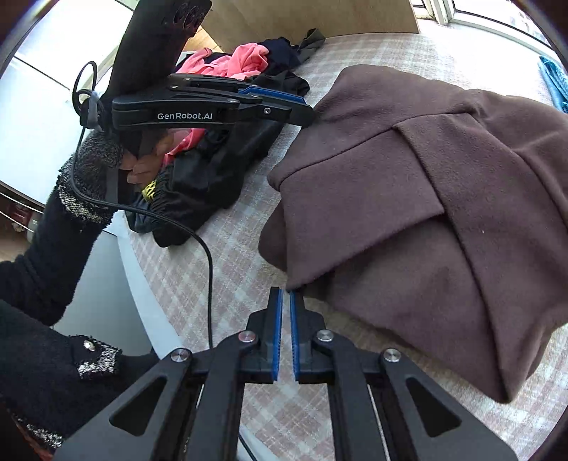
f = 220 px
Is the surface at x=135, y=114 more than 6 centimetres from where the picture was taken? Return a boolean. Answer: True
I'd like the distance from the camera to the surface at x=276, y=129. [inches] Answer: Approximately 9.0 inches
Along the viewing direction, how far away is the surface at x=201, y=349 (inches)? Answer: Approximately 8.3 inches
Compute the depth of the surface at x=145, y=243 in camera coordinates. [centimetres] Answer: Approximately 37.5 centimetres
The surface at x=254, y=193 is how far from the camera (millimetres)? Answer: Approximately 238 millimetres
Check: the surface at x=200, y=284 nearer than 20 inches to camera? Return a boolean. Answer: True
